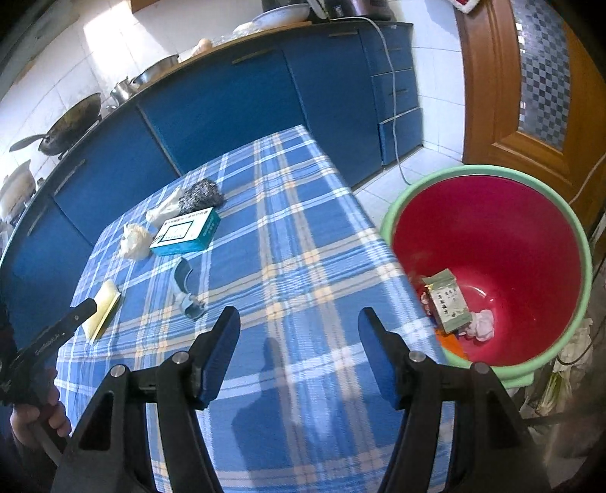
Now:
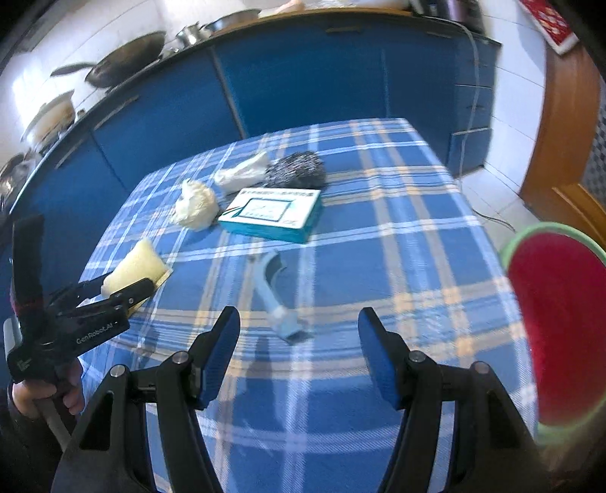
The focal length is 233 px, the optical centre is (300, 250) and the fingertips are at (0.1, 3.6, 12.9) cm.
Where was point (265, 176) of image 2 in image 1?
[179, 207]
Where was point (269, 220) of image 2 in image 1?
[179, 238]
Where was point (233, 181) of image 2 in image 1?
[159, 217]
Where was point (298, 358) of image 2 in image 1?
[198, 328]
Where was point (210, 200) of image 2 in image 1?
[143, 235]
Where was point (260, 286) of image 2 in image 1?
[171, 284]
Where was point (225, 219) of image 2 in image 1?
[153, 246]
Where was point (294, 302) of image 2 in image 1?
[197, 291]
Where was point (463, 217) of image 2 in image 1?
[331, 192]
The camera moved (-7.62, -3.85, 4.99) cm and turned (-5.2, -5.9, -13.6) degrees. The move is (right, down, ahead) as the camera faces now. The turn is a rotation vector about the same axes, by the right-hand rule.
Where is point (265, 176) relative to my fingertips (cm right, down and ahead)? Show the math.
In image 1: (179, 207)
Lens distortion: too large to triangulate
Depth by eye ≈ 23.8 cm
Right of the camera ≈ -3.8 cm
Down from the camera ≈ -8.0 cm
Offset = (right, down, depth) − fingertips = (-3.8, -8.0, 23.8) − (0.1, 3.6, 12.9) = (-3.9, -11.6, 10.9) cm
Between the fingers? no
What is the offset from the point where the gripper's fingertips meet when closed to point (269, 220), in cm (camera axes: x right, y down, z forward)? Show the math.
In image 1: (179, 238)
Lens distortion: too large to triangulate
Depth by eye ≈ 19.5 cm
Right of the camera = (x − centre x) × depth ÷ focal length = (269 − 300) × 19.5 ÷ 233 = -2.6 cm
Down from the camera = (y − centre y) × depth ÷ focal length = (220 − 250) × 19.5 ÷ 233 = -2.5 cm
Offset = (right, down, depth) − fingertips = (-2.6, -2.5, 19.5) − (0.1, 3.6, 12.9) = (-2.7, -6.1, 6.6) cm
Between the fingers? no
